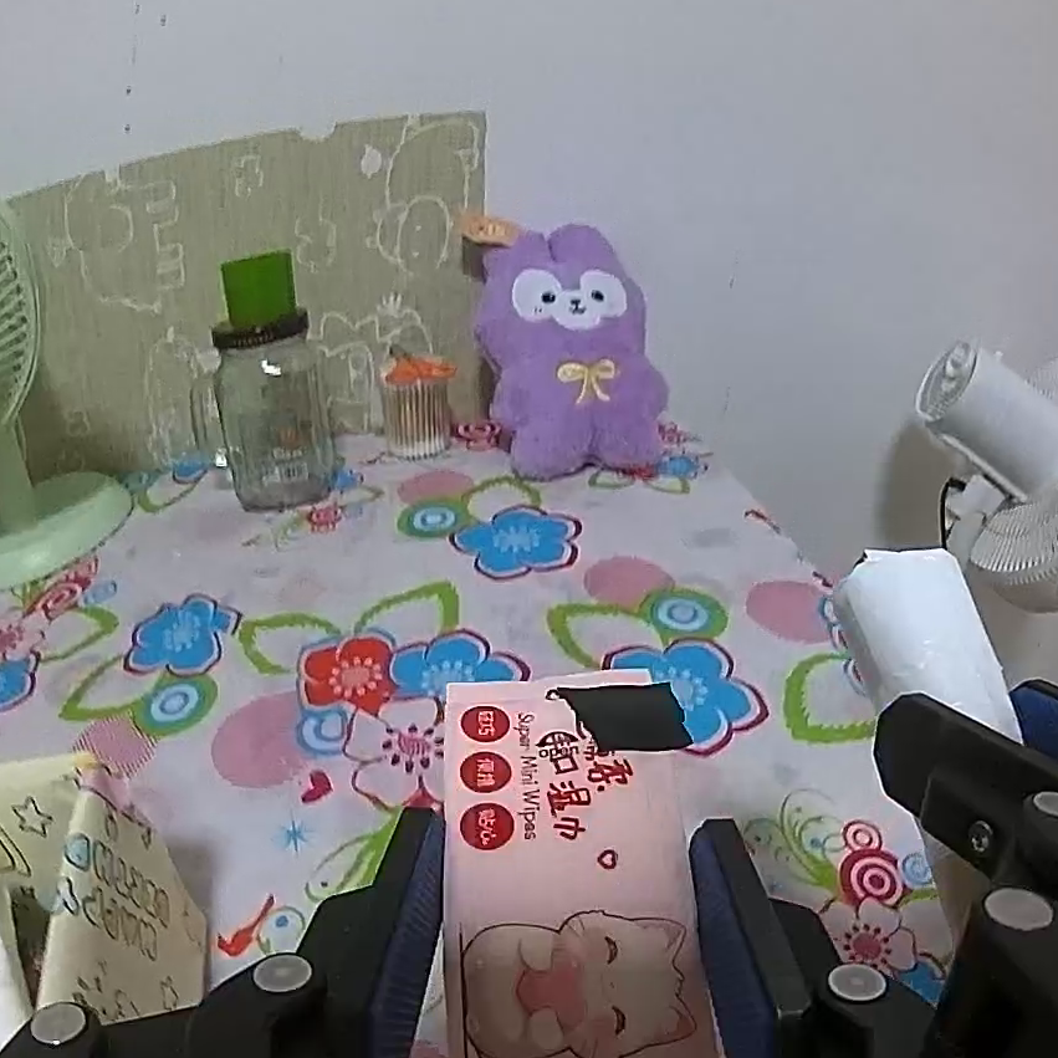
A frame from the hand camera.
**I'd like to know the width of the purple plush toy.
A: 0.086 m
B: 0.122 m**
B

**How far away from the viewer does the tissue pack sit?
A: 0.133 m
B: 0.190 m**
A

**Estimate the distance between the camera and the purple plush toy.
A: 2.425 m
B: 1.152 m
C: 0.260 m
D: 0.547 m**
D

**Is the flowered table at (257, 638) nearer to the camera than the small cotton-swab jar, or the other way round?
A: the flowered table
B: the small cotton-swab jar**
A

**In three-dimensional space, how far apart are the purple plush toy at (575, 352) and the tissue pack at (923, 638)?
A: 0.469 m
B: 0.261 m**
A

